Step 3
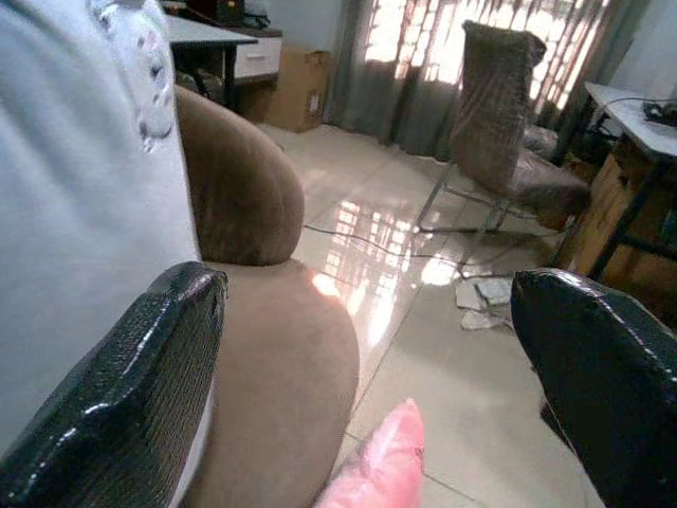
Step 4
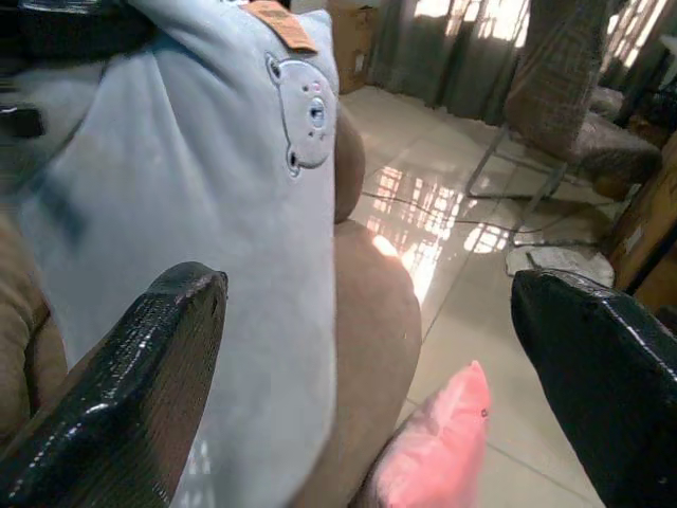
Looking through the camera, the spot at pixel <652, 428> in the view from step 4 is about 2.5 inches away.
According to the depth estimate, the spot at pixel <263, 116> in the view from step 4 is 9.1 inches from the camera.
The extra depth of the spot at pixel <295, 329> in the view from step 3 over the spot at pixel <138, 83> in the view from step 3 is 16.7 inches.
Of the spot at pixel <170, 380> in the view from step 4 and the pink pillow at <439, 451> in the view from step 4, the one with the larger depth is the pink pillow at <439, 451> in the view from step 4.
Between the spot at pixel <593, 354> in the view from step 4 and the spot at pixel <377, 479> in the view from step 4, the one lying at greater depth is the spot at pixel <377, 479> in the view from step 4.
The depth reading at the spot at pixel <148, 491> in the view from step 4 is 2.6 inches.
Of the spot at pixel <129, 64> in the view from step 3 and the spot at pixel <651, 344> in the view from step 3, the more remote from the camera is the spot at pixel <129, 64> in the view from step 3.
